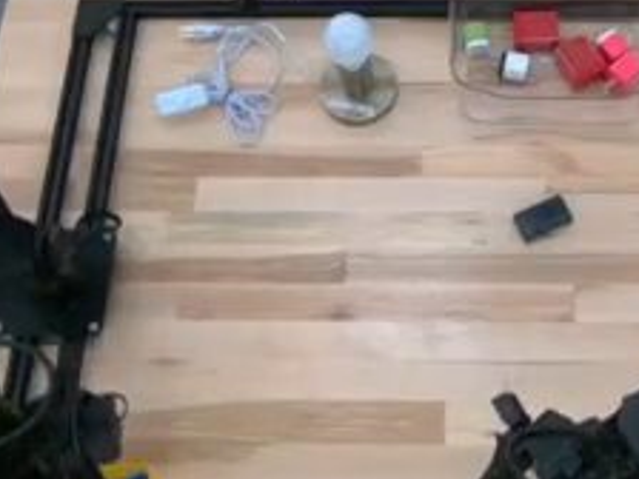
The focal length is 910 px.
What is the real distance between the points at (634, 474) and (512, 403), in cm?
11.5
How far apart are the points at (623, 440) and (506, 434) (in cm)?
10.0
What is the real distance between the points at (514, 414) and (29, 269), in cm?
49.2
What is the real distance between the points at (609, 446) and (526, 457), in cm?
7.5
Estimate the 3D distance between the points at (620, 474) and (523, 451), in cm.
8.3
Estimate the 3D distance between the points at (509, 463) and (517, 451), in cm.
1.1
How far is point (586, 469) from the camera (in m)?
0.67
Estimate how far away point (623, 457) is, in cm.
71.0
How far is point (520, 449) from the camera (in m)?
0.75
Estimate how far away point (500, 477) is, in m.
0.75
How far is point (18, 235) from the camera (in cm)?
88.6
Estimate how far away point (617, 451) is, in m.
0.71
